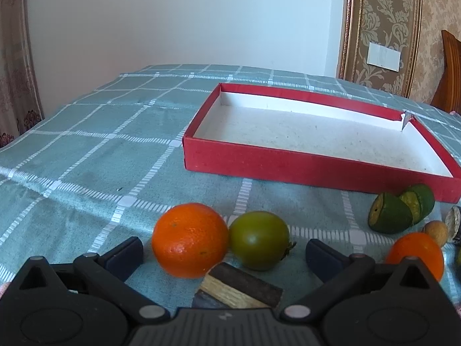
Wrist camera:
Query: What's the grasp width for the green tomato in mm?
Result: 34 millimeters
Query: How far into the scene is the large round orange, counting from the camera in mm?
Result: 122 millimeters
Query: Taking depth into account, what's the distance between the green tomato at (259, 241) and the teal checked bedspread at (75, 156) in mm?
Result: 228 millimeters
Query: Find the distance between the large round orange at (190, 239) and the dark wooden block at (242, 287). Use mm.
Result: 37 millimeters
